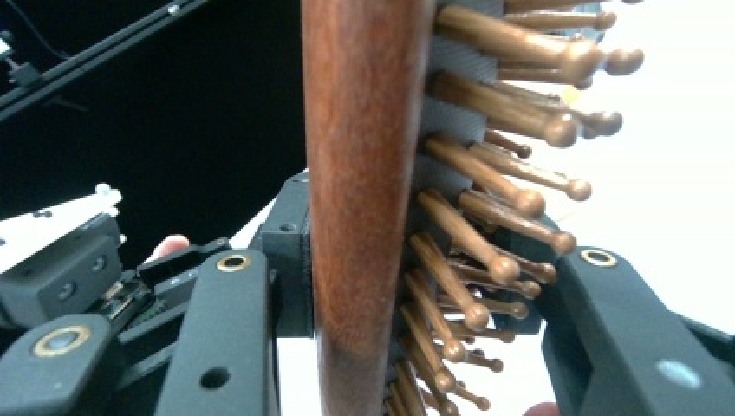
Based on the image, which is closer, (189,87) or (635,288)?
(635,288)

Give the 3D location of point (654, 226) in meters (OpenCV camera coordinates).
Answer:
(0.169, 0.011, 0.219)

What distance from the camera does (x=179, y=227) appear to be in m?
1.151

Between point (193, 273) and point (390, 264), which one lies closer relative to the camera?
point (390, 264)

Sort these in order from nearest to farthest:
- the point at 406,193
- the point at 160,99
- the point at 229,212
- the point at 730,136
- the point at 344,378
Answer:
the point at 406,193 < the point at 344,378 < the point at 730,136 < the point at 160,99 < the point at 229,212

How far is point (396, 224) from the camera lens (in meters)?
0.064

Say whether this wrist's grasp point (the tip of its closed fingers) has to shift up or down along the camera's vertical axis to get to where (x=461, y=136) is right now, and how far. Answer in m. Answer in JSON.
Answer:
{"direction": "up", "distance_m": 0.019}

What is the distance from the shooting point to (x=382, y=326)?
0.076 metres

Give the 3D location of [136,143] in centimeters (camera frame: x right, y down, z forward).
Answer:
(-63.5, -17.7, 103.1)

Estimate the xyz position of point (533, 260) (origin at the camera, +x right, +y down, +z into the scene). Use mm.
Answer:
(37, 12, 83)

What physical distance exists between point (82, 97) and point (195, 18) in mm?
357

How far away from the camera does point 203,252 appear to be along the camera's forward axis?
8.97 inches

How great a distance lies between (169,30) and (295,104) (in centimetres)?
41.6

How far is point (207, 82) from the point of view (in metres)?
1.097

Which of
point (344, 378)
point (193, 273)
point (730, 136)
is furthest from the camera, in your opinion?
point (730, 136)

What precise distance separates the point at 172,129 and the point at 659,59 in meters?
1.106

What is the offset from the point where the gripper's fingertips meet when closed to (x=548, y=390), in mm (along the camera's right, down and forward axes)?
(79, 82, 68)

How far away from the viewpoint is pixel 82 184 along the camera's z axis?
982 mm

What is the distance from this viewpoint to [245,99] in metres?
1.174

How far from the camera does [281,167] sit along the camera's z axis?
1293mm

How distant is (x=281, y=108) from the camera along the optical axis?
1249mm

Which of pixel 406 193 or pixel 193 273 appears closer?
pixel 406 193

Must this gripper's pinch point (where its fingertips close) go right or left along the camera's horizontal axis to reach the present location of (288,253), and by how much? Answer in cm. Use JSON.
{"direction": "left", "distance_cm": 2.6}

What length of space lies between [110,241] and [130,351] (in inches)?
6.24

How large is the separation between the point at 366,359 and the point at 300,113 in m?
1.280

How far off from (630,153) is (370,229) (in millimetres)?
288

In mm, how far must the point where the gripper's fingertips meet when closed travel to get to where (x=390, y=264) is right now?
44
